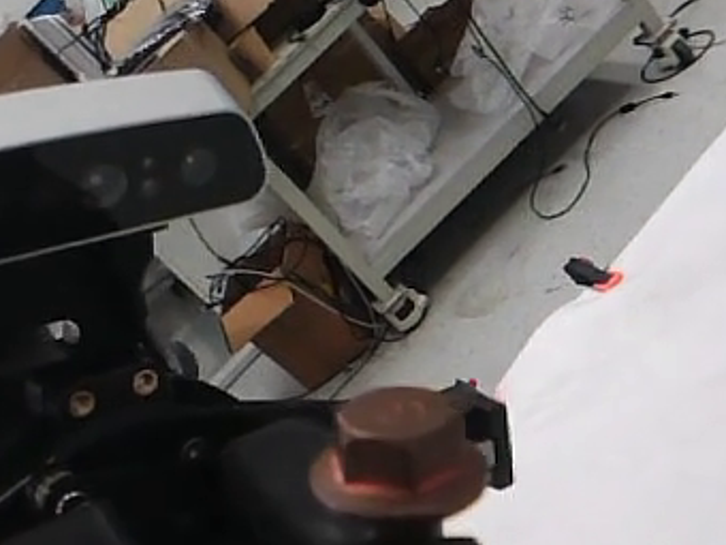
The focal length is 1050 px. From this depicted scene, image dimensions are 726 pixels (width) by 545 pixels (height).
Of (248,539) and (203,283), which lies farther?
(203,283)

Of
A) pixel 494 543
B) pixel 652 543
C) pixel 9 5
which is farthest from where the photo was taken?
pixel 9 5

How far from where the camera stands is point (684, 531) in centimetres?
52.9

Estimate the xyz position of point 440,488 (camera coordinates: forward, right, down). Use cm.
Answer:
(11.1, 0.8, 2.3)

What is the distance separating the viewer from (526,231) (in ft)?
8.088

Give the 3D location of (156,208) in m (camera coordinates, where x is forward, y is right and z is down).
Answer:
(0.155, -0.030, -0.009)

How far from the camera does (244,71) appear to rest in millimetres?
2275

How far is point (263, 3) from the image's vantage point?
227.3 centimetres

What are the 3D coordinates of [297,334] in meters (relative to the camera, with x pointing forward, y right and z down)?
(2.502, -0.154, 0.147)

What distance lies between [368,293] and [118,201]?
2.380 metres

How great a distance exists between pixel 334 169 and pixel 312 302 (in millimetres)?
374

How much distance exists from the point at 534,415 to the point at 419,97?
2.262 m

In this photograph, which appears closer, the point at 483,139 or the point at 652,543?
the point at 652,543

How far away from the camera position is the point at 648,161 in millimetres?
2305

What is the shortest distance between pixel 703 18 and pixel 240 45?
1146 millimetres

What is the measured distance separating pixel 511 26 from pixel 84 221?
8.365 feet

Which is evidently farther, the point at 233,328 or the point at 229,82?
the point at 233,328

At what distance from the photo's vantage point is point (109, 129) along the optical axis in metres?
0.151

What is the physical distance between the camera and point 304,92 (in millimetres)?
2794

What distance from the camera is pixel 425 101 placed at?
2.819m

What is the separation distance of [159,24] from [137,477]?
211.3cm

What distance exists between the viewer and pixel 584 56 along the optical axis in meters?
2.456

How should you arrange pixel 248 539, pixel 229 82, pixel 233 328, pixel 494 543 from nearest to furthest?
pixel 248 539 → pixel 494 543 → pixel 229 82 → pixel 233 328
